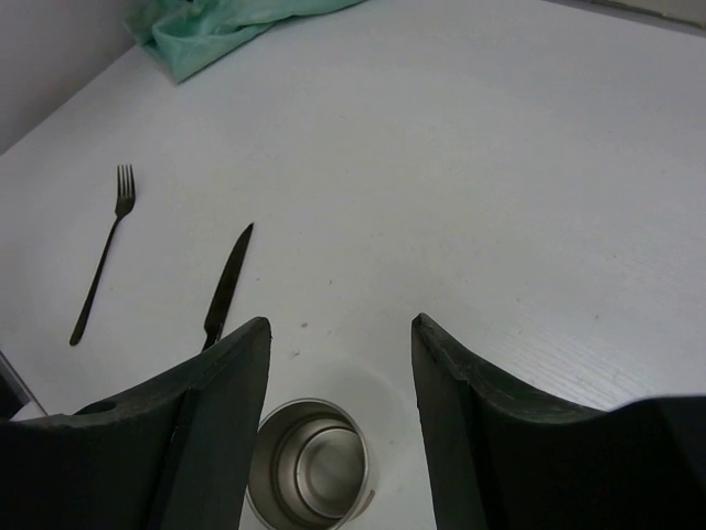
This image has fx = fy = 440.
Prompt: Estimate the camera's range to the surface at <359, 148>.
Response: It's 46.6 centimetres away.

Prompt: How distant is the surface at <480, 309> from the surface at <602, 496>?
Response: Around 32.8 centimetres.

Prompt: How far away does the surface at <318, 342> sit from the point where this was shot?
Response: I'd say 37.7 centimetres.

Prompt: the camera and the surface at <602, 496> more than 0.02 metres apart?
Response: Yes

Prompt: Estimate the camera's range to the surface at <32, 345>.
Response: It's about 43.7 centimetres away.

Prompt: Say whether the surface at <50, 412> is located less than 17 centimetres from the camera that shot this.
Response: No

